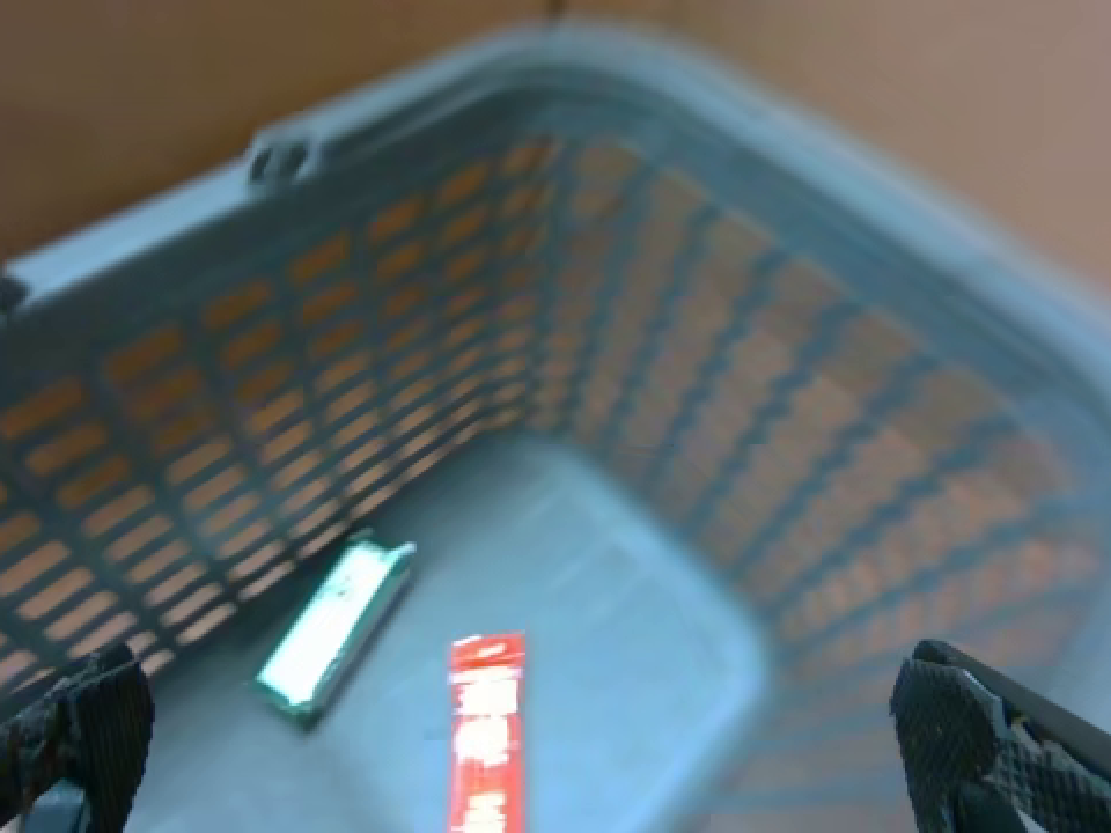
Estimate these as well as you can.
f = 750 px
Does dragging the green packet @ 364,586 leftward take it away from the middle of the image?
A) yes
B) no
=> A
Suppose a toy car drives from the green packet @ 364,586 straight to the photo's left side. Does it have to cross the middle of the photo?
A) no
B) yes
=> A
